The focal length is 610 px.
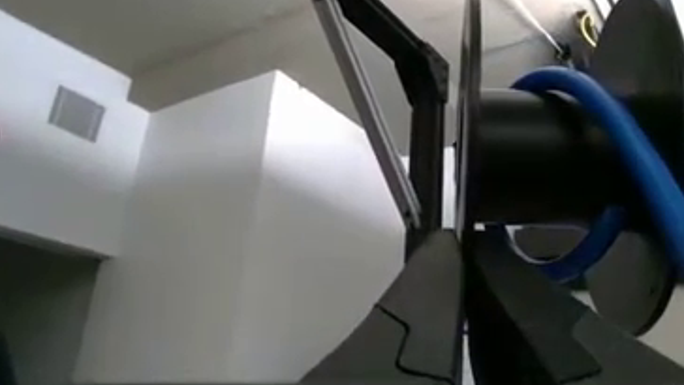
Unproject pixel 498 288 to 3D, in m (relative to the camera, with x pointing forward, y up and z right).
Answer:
(0.078, -0.012, 0.021)

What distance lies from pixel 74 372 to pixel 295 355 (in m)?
1.210

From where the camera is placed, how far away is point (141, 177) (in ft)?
11.897

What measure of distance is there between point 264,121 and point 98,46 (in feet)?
3.356

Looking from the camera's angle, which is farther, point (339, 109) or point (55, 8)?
point (339, 109)

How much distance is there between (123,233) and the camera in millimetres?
3518

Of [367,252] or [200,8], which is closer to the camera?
[200,8]

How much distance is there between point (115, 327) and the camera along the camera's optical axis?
3.279m

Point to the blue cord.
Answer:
(677, 254)

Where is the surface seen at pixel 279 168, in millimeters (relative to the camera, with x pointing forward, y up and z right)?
(3164, 130, -313)

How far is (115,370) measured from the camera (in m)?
3.168

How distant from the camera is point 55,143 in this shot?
324.8 cm

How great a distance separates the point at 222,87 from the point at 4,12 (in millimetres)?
1106

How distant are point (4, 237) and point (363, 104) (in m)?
3.045

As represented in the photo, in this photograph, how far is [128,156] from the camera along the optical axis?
3578 mm

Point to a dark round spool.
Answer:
(613, 164)

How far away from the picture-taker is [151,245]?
3.357 metres

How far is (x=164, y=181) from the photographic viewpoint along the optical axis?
11.436ft
